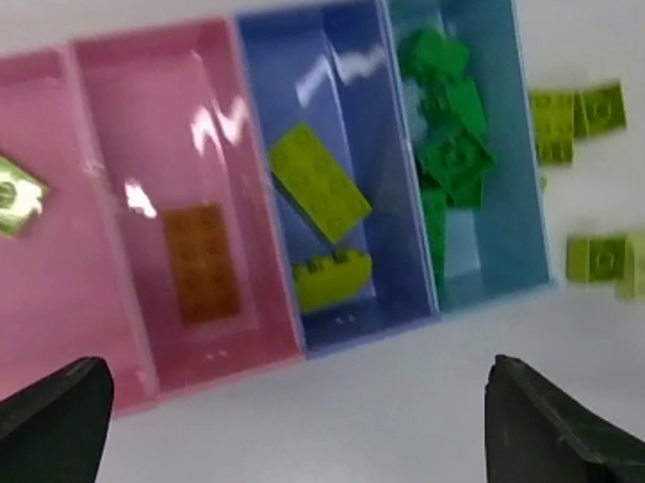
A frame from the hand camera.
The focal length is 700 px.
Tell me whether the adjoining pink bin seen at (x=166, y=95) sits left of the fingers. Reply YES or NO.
YES

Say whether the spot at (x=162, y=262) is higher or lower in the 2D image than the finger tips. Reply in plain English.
The spot at (x=162, y=262) is higher in the 2D image.

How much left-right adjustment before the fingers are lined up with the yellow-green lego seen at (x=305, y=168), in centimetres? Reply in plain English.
Estimate: 0.7 cm right.

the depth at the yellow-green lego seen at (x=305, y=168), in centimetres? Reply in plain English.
Maybe 38.6 cm.

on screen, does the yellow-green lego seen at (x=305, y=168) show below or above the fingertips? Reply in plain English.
The yellow-green lego seen at (x=305, y=168) appears above the fingertips in the image.

